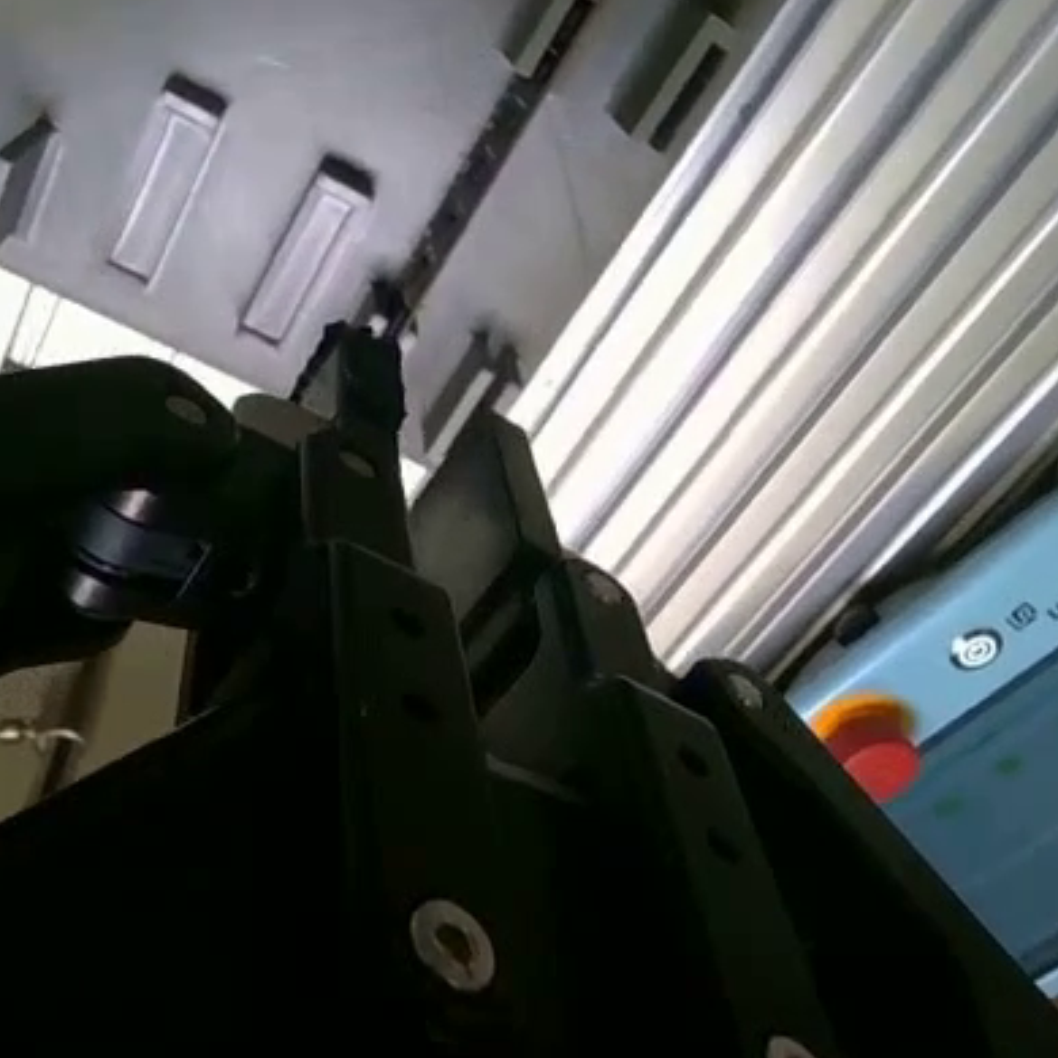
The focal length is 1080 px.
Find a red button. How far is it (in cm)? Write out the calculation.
Pixel: (874, 747)
Edges: (851, 718), (907, 784)
Span in the image = sqrt((907 - 851)^2 + (784 - 718)^2) = 87 px
True span: about 2.8 cm
Depth = focal length * true span / span in the image = 1080 * 2.8 / 87 = 34.8 cm
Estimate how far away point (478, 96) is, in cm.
29.5
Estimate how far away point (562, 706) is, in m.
0.104
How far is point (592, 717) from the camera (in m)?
0.098
